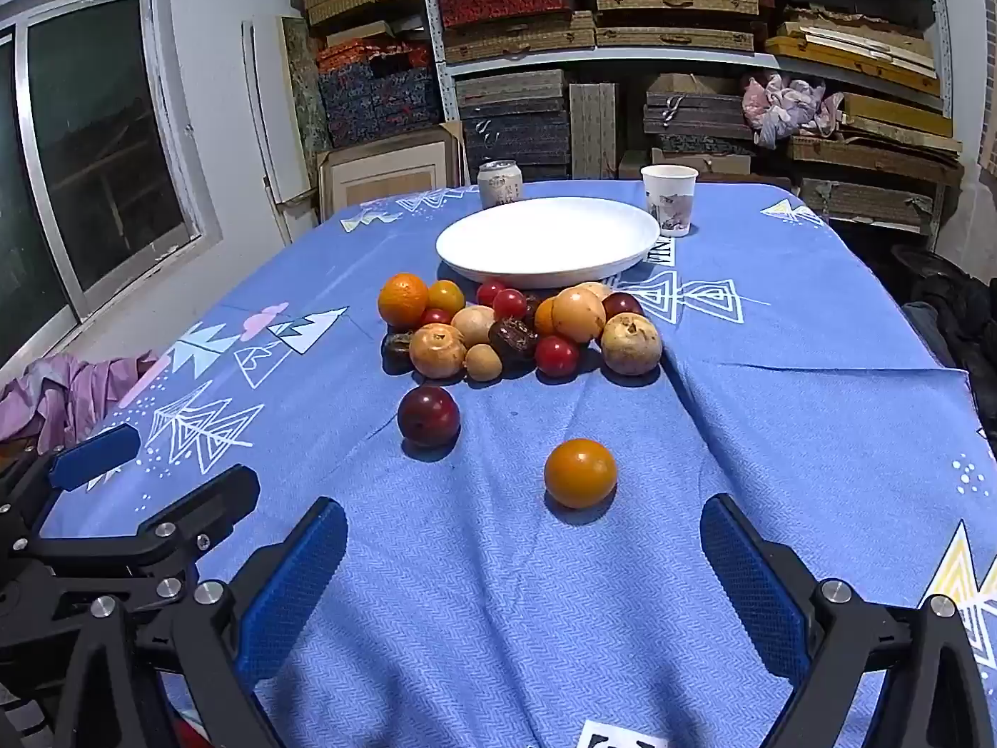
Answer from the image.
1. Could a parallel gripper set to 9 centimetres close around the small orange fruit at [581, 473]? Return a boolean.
True
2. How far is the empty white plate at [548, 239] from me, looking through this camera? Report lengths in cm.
In camera coordinates, the empty white plate at [548, 239] has a depth of 53.5 centimetres.
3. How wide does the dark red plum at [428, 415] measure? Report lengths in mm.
The span of the dark red plum at [428, 415] from edge to edge is 42 millimetres.
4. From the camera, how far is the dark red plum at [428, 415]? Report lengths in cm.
The camera sees the dark red plum at [428, 415] at a depth of 27.7 centimetres.
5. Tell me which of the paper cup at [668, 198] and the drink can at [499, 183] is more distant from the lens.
Ranking the paper cup at [668, 198] and the drink can at [499, 183] by depth, the farther comes out as the drink can.
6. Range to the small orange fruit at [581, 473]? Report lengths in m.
The estimated depth of the small orange fruit at [581, 473] from the camera is 0.228 metres.
